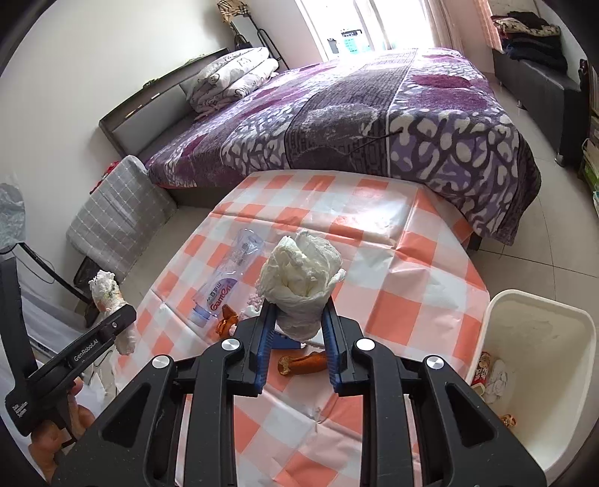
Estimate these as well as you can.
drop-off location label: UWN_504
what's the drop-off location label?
UWN_504
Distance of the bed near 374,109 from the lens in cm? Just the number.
42.7
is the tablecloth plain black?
No, it's checkered
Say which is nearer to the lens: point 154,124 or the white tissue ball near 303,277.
white tissue ball near 303,277
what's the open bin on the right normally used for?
Holding trash
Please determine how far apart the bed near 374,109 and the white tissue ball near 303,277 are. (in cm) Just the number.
48.0
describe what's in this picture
A black gripper holds a crumpled white wad over a table with a checkered cover, with a second gripper at left, a bin at right and a bed with purple patterned bedding behind.
